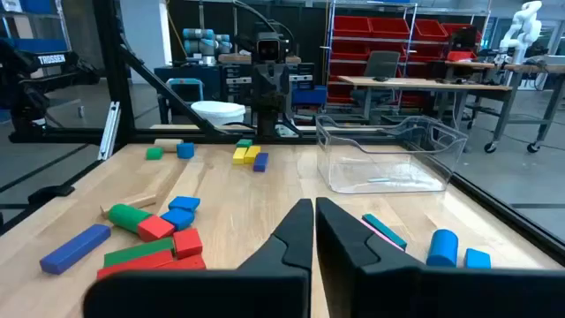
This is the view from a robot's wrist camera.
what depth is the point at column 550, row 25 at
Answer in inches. 152 in
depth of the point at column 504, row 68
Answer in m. 3.15 m
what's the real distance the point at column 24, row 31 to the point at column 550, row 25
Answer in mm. 6755 mm
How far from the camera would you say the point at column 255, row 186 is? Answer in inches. 21 in
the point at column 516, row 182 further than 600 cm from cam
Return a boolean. false
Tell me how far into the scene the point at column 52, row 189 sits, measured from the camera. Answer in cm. 48 cm
